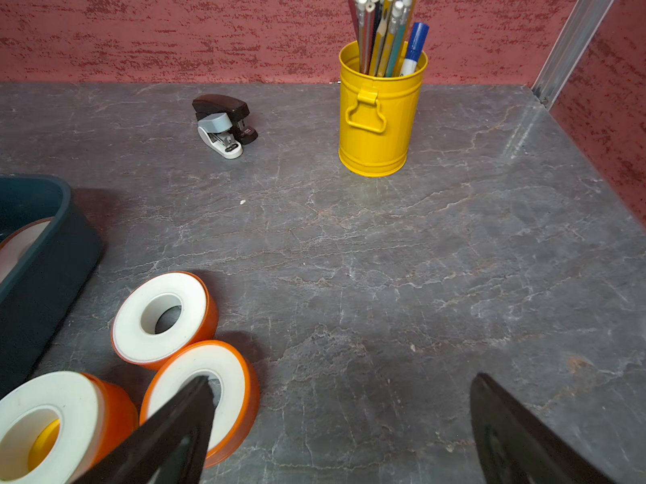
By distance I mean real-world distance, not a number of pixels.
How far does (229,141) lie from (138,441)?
35.1cm

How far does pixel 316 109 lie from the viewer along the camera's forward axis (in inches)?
17.28

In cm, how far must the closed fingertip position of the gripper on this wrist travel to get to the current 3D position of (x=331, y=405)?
12.5

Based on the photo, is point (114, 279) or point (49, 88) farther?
point (49, 88)

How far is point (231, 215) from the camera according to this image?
315mm

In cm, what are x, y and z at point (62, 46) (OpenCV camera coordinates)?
(-46.5, -32.7, 50.6)

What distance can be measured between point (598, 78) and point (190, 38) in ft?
2.218

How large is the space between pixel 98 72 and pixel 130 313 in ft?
1.782

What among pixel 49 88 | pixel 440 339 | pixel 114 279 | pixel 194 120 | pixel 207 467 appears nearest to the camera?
pixel 207 467

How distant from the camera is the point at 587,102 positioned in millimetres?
421

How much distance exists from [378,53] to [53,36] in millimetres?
612

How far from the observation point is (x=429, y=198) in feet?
1.040

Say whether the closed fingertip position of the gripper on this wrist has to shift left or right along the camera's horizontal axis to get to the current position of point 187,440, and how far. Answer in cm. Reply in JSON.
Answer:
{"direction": "left", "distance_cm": 4.7}

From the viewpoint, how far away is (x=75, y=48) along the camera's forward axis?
50.6 cm

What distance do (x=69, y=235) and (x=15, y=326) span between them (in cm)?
7.2

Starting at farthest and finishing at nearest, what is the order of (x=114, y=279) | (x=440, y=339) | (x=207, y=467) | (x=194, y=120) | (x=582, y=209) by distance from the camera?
1. (x=194, y=120)
2. (x=582, y=209)
3. (x=114, y=279)
4. (x=440, y=339)
5. (x=207, y=467)

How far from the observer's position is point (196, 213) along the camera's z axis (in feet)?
1.044

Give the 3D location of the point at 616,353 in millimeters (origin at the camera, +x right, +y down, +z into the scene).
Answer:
(240, 85, 211)

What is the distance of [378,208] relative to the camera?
0.313 m

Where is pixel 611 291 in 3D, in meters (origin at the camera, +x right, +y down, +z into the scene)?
(0.269, 0.043, 0.240)

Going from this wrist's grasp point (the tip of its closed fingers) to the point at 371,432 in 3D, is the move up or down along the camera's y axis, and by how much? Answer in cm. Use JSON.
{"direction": "down", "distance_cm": 7.6}

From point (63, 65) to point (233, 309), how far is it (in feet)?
2.015

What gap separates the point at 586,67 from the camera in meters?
0.422

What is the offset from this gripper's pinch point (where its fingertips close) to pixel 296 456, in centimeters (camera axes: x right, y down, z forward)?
(-2.3, 8.6, 9.1)

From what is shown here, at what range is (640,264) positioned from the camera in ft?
0.834

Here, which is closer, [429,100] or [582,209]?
[582,209]

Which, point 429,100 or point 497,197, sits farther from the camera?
point 429,100
